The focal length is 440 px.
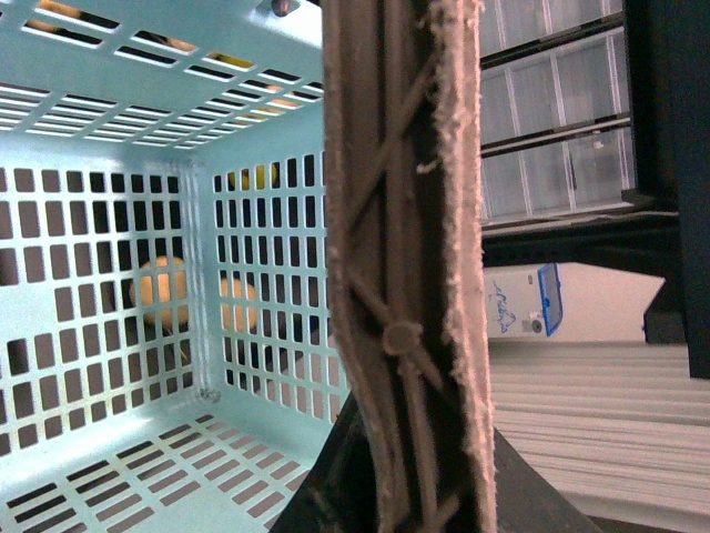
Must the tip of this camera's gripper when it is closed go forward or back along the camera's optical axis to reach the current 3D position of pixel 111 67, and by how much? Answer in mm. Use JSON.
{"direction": "forward", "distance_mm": 83}

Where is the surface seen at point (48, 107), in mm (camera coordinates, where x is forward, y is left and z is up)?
(218, 152, 82)

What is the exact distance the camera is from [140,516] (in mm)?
255

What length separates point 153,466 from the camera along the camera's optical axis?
30.0cm

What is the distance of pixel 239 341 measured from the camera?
362 mm

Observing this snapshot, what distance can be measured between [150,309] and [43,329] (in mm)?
70

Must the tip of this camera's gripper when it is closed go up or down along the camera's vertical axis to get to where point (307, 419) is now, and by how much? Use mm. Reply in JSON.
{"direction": "down", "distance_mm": 88}

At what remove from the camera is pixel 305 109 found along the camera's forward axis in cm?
28.0

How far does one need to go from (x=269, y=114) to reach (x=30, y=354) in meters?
0.216

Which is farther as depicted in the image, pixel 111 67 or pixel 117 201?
pixel 117 201

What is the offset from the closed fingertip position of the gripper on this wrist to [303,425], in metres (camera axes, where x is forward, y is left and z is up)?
(0.222, 0.048, -0.094)

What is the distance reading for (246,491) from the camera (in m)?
0.278

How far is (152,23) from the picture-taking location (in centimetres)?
15.7

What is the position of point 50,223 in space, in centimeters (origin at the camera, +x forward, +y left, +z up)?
(28.6, 19.8, 3.2)

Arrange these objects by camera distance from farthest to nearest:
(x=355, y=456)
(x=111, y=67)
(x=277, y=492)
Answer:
(x=277, y=492)
(x=111, y=67)
(x=355, y=456)

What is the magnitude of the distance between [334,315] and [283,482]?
0.815 feet

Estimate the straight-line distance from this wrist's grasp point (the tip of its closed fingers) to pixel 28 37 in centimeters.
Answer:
17.1

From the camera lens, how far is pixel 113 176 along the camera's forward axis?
1.017 feet

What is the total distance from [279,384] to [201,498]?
9.3 cm

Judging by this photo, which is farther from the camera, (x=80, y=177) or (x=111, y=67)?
(x=80, y=177)

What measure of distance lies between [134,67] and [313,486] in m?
0.191

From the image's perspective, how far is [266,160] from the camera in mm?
313

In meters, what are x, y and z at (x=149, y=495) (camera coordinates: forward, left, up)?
(0.273, 0.128, -0.139)

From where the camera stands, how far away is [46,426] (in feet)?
0.955

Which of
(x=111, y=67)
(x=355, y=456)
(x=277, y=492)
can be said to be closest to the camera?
(x=355, y=456)

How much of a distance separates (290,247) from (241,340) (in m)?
0.096

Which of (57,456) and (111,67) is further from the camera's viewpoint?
(57,456)
